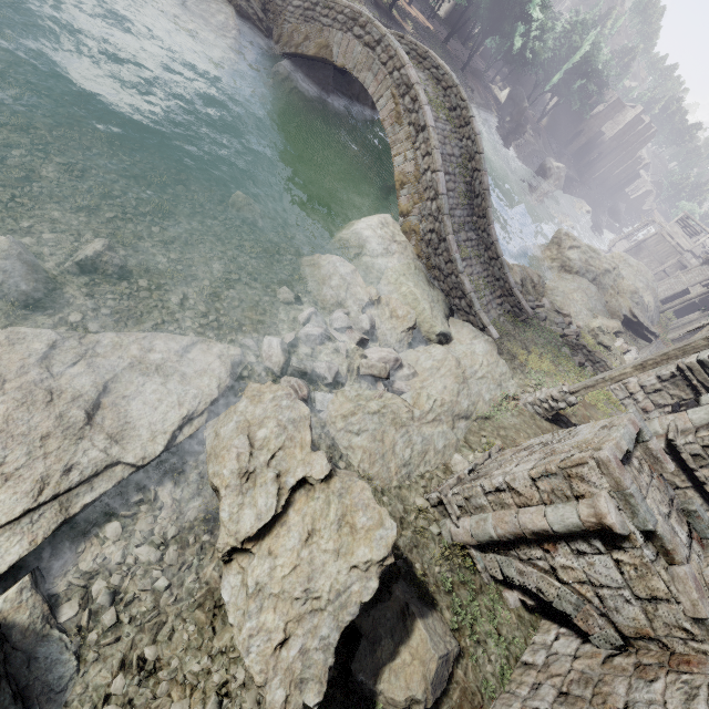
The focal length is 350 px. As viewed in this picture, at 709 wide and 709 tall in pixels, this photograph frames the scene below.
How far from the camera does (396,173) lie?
43.6ft

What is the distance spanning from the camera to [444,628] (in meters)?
5.66

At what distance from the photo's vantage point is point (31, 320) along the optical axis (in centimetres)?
634

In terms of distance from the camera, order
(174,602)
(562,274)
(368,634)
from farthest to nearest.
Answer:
1. (562,274)
2. (368,634)
3. (174,602)

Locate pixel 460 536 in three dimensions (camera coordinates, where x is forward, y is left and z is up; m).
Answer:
(6.74, -2.01, -3.46)

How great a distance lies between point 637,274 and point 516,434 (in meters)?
32.9

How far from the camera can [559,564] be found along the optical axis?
18.6ft

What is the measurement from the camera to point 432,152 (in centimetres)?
1214

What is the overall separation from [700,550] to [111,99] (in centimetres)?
1757

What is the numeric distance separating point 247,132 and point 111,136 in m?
5.21

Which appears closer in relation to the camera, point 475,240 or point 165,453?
point 165,453

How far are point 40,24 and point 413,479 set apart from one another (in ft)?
54.4

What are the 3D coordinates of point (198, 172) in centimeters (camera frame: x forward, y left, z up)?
(1120, 492, 576)

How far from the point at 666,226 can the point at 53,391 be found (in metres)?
73.4

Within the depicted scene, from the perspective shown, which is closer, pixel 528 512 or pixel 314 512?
pixel 314 512

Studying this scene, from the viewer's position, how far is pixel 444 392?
9.83 m

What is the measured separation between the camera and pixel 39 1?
10.8 metres

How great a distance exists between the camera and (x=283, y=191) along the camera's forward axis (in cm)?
1309

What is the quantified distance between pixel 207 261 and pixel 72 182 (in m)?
3.51

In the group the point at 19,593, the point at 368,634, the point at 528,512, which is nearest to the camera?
the point at 19,593

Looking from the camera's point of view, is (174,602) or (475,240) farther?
(475,240)

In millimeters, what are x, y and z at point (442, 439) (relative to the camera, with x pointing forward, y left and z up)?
(8883, -2207, -2124)

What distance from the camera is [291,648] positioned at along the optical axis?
3.85m
